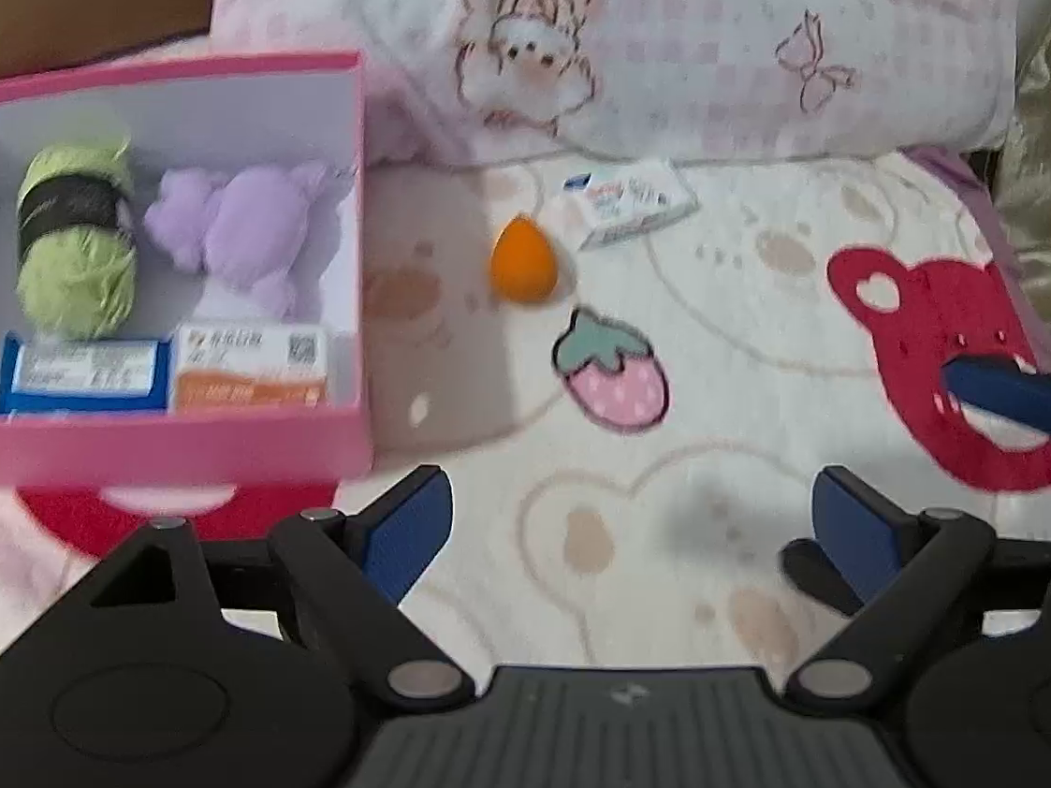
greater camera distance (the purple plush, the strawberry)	the strawberry
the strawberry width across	7.7cm
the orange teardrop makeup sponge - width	3.9cm
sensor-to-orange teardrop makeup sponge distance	40.4cm
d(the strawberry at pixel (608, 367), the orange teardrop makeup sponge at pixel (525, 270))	7.6cm
